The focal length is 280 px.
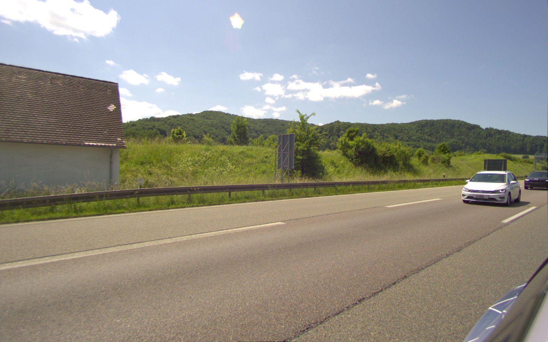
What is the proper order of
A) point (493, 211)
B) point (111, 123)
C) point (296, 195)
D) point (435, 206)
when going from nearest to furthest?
point (493, 211)
point (435, 206)
point (296, 195)
point (111, 123)

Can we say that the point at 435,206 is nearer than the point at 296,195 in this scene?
Yes

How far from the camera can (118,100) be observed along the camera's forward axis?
17.7 meters

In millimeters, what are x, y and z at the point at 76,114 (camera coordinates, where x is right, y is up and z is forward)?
(-10613, 2823, 15545)

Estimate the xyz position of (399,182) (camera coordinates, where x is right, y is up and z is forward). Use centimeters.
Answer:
(1095, -120, 2399)

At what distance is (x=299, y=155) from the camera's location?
23.1 meters

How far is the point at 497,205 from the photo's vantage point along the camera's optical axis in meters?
12.2

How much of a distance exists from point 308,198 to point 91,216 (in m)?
9.45

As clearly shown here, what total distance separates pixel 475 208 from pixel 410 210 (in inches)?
121

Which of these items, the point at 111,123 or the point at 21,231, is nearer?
the point at 21,231

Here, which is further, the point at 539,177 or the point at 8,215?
the point at 539,177

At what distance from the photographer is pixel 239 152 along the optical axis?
28183mm

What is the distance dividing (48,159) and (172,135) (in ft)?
69.3

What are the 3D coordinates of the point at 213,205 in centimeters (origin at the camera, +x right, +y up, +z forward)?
(-235, -150, 1160)

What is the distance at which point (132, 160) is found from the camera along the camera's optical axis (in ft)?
81.5

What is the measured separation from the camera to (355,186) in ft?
63.9

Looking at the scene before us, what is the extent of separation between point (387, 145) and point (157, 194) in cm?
3005

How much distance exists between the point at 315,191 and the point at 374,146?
17.8m

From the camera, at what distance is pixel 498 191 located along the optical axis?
41.0 feet

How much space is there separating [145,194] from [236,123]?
83.2ft

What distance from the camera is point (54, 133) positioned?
14.2m

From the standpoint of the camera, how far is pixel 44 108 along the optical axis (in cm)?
1488

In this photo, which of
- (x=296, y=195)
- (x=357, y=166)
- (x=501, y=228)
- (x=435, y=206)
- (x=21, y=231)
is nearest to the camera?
(x=21, y=231)
